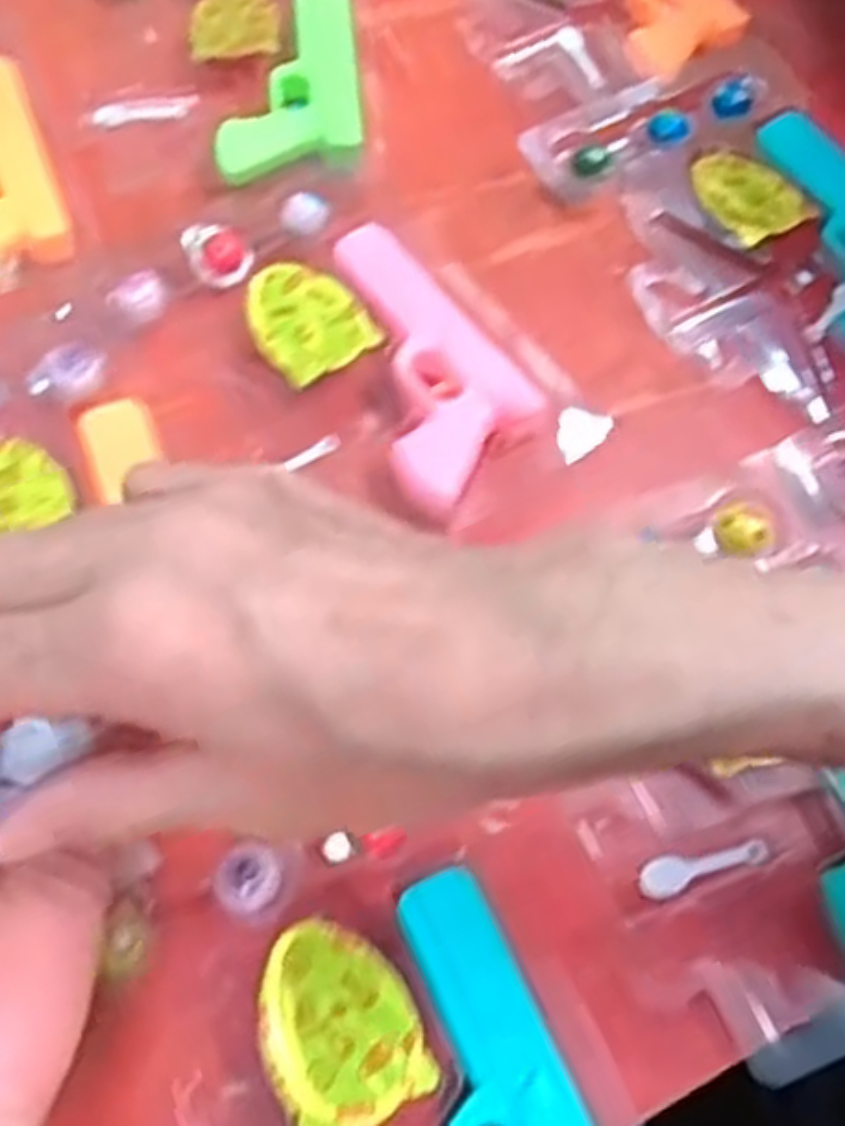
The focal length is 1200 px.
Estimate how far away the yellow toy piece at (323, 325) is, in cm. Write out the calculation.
Edge pixels: (271, 264), (334, 373)
Actual size ~ 4.7 cm
Apparent size = sqrt((334 - 271)**2 + (373 - 264)**2) = 126 px
Depth = focal length * actual size / apparent size = 1200 * 4.7 / 126 = 44.8 cm
